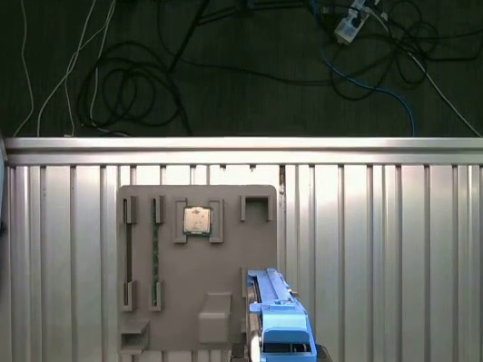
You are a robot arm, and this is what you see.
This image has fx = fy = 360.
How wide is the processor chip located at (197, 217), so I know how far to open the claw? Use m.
That'd be about 0.03 metres.
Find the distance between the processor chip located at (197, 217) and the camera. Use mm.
The camera is 461 millimetres from the processor chip located at (197, 217).
